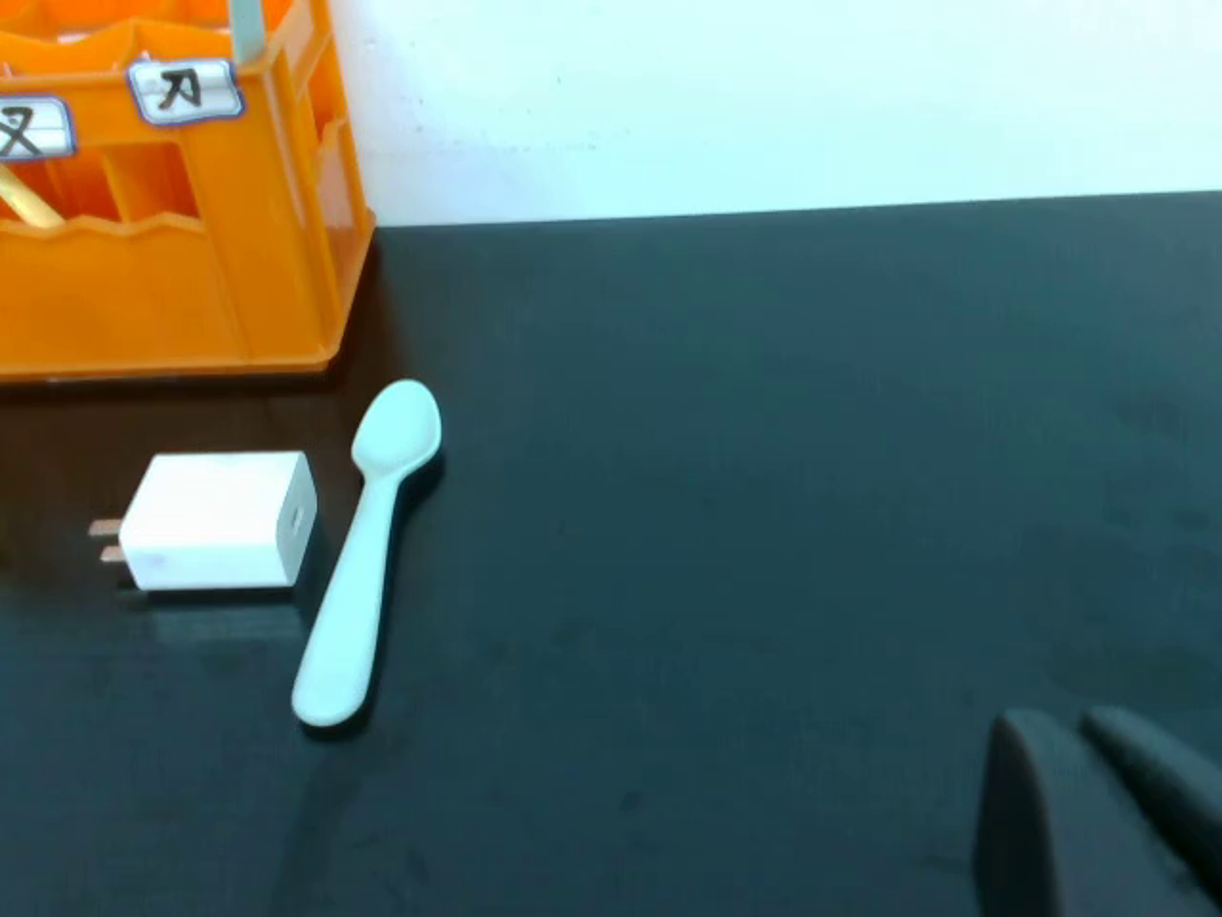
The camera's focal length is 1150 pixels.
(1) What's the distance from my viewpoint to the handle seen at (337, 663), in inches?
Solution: 14.6 inches
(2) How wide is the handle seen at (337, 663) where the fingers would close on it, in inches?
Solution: 0.8 inches
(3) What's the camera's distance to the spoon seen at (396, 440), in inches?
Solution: 18.1 inches
